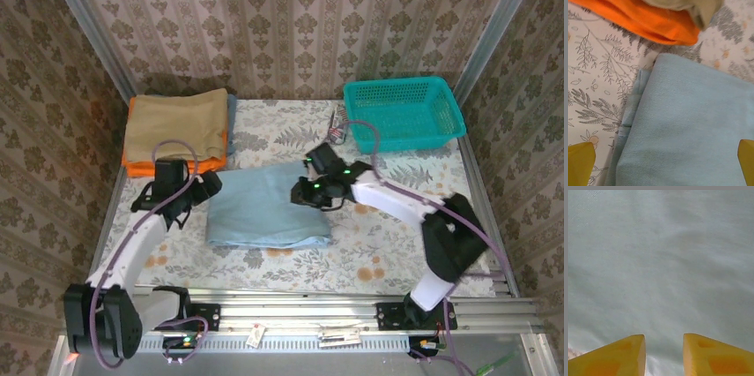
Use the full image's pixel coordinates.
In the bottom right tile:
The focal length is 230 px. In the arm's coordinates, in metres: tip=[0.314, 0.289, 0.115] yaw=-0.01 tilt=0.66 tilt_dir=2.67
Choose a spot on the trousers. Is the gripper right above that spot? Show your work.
Trousers: at (694, 224)
Spot straight below the gripper: (729, 293)
Error right in the picture ≈ -0.026 m
Error up in the picture ≈ 0.049 m
Picture right, in the arm's axes = (cos(yaw), sin(yaw)) = (cos(-0.01), sin(-0.01)) = (1.000, -0.010)
Picture up, in the arm's axes = (-sin(yaw), cos(yaw)) = (0.010, 1.000)
Move = error right · picture right + error up · picture up = -0.026 · (1.000, -0.010) + 0.049 · (0.010, 1.000) = (-0.026, 0.049) m
Target = tip + move = (0.314, 0.289) + (-0.026, 0.049) = (0.288, 0.338) m
Distance to move = √((-0.026)² + 0.049²) = 0.055 m
Lined up (within 0.02 m)? 0.055 ≥ 0.02, so no
